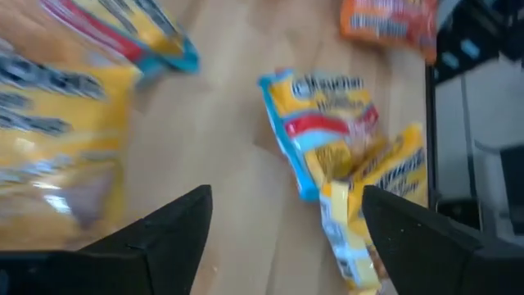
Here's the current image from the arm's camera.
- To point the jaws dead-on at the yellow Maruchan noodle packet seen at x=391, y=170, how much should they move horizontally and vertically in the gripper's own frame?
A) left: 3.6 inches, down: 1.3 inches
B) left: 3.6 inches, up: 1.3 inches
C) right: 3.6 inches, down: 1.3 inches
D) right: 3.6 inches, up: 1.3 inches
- C
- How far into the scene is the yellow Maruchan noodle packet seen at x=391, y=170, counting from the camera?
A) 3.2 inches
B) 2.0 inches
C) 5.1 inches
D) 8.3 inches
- D
